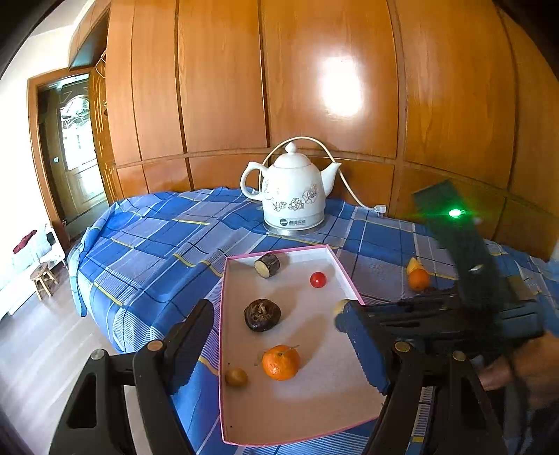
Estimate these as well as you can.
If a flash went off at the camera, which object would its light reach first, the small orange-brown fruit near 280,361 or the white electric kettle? the small orange-brown fruit
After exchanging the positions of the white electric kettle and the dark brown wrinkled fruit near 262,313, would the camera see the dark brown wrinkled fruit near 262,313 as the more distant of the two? yes
